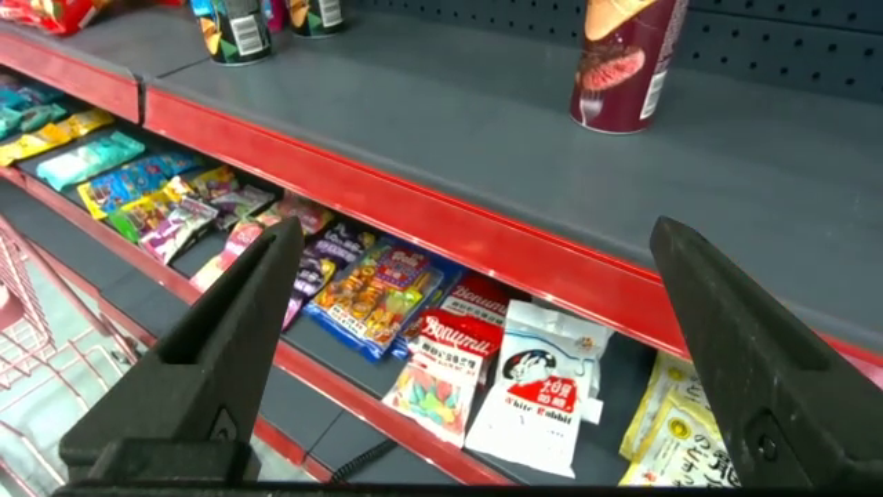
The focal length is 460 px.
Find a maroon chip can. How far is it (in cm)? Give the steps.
Pixel: (632, 26)
Endpoints: (581, 55), (667, 70)
Apparent size = sqrt((667 - 581)^2 + (70 - 55)^2) = 87 px
Actual size ≈ 5.9 cm
Depth = focal length * actual size / apparent size = 460 * 5.9 / 87 = 31.2 cm
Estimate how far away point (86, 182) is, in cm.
103.5
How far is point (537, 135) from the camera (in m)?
0.35
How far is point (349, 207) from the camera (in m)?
0.33
